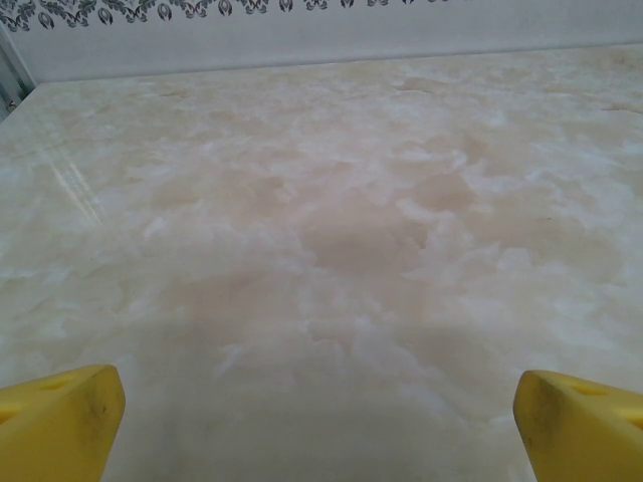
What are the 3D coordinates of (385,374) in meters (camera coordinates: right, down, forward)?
(0.030, 0.055, 0.168)

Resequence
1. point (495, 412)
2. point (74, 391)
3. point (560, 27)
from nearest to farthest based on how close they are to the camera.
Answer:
point (74, 391) → point (495, 412) → point (560, 27)

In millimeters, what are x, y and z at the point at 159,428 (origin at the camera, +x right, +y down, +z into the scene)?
(-63, 74, 158)

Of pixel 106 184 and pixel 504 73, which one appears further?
pixel 504 73

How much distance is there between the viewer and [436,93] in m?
0.330

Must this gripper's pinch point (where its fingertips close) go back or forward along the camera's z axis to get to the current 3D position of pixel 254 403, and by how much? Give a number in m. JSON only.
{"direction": "forward", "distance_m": 0.069}

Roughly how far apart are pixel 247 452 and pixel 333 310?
0.236 feet

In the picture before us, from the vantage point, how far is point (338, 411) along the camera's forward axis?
159 mm

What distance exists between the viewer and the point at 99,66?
41.4 cm

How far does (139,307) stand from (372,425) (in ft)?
0.414

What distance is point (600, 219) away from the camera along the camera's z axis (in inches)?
8.77

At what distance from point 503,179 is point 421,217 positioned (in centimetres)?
6.7

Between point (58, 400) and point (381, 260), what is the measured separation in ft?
0.531

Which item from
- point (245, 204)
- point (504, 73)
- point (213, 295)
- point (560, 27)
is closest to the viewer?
point (213, 295)

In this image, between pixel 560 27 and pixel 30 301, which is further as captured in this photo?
pixel 560 27

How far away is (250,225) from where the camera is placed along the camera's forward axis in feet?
0.770

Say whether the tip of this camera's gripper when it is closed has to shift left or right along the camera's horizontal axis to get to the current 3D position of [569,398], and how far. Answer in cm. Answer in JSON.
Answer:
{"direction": "right", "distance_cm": 4.9}

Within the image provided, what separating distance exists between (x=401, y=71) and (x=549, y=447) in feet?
1.137

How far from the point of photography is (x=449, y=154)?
272 mm

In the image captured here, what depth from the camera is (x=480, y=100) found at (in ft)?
1.049

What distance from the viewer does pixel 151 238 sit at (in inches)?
9.16

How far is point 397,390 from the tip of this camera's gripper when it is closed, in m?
0.081

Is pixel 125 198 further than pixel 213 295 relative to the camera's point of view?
Yes

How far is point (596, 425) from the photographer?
69 mm

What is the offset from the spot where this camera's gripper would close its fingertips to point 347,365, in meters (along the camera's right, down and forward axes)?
(0.013, 0.018, 0.078)

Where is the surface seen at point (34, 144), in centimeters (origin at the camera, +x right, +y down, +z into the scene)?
(-22.5, -8.0, 31.3)

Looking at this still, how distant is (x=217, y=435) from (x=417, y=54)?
1.287 feet
